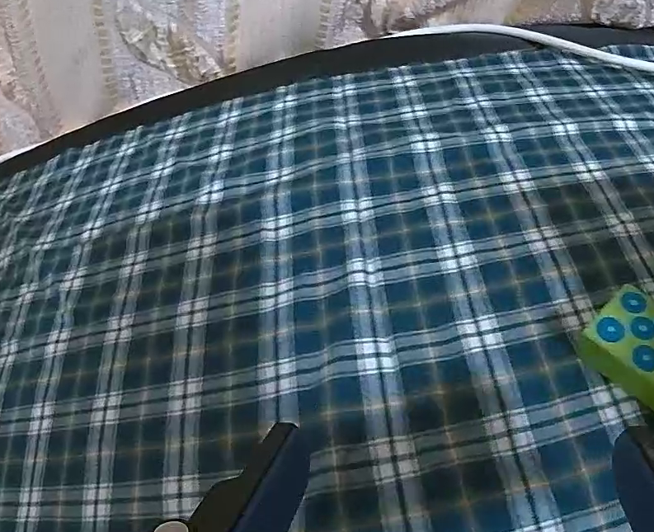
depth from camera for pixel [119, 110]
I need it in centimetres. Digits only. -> 37.3
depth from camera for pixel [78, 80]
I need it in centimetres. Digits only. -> 34.4
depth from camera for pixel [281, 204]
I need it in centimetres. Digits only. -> 24.3
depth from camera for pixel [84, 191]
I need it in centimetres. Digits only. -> 30.3
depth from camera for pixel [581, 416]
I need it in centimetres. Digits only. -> 14.3
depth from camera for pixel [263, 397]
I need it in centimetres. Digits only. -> 17.6
